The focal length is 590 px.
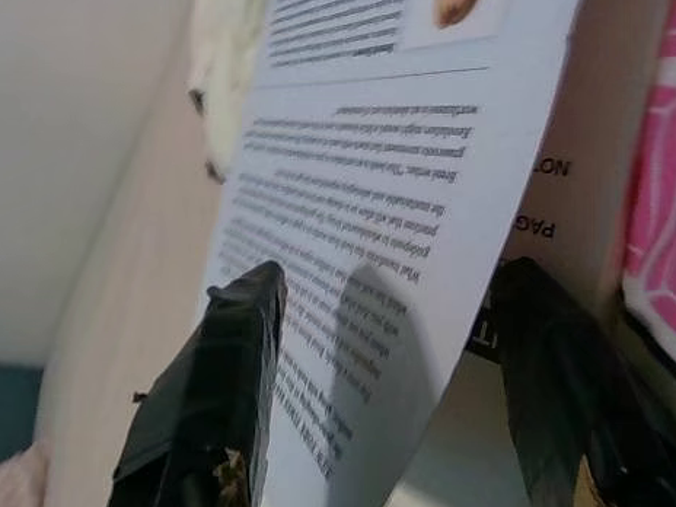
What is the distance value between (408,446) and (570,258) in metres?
0.04

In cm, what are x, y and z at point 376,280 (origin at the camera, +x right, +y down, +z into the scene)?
(0.8, 0.5, 11.7)

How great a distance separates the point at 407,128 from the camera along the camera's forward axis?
12.7 cm

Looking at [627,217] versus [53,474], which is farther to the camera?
[53,474]

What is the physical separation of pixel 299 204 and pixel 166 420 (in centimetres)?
10.9

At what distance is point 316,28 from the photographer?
0.19 m

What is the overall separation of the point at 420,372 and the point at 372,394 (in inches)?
0.62

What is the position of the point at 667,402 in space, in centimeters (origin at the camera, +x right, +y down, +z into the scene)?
(4.3, 1.9, 7.9)

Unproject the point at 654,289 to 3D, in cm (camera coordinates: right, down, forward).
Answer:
(4.5, 0.5, 8.4)

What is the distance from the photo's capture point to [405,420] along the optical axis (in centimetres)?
9.6

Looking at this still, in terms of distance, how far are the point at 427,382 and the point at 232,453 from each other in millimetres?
35

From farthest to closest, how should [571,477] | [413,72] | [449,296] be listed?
1. [413,72]
2. [449,296]
3. [571,477]

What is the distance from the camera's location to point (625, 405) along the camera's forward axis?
6.9 cm

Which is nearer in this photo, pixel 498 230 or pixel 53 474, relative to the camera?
pixel 498 230

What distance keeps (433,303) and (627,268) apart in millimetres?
30

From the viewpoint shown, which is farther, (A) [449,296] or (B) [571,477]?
(A) [449,296]

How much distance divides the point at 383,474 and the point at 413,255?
0.04m

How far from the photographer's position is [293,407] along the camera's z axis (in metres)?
0.14

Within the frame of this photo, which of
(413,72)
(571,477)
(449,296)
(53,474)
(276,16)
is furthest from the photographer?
(53,474)

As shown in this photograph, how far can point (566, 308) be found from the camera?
8.3 cm

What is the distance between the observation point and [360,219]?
0.13 metres

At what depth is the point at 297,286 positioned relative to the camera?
0.16 meters

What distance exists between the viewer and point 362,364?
11.5cm
